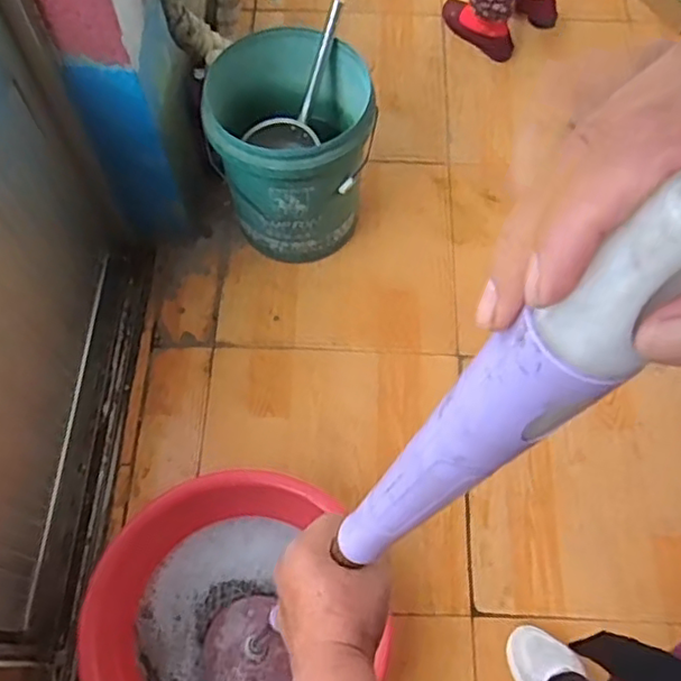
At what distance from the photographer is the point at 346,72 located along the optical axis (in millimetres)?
1272

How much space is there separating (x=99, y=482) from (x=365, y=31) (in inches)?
48.72

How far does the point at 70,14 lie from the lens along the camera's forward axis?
37.06 inches

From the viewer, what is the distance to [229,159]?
117.0 centimetres

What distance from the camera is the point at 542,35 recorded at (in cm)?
169.5

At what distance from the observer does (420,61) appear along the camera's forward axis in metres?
1.67

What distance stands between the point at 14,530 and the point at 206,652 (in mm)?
354

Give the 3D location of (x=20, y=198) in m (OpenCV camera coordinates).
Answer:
(-0.483, -0.215, 1.031)

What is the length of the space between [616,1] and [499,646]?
1.57 metres

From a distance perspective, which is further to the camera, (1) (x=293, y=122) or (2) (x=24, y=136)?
(1) (x=293, y=122)

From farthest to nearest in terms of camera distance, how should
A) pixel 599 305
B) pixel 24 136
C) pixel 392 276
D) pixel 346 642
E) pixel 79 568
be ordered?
pixel 392 276 > pixel 79 568 > pixel 24 136 > pixel 346 642 > pixel 599 305

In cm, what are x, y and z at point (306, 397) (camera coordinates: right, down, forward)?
(-6.5, 11.0, 130.1)

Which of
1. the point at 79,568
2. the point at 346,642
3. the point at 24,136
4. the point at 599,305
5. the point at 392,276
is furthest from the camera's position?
the point at 392,276

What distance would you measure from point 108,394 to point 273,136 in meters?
0.60

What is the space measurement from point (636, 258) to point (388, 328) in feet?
4.08

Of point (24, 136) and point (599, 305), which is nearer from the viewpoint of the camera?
point (599, 305)

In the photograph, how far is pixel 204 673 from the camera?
3.402 feet

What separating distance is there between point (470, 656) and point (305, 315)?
27.46 inches

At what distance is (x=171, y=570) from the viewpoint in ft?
3.67

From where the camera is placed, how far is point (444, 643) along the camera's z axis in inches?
44.25

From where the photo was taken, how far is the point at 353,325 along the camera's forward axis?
1384mm

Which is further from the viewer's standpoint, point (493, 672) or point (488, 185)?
point (488, 185)

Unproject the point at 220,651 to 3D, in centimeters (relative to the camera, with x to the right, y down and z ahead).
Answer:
(-18.7, 48.4, 104.8)
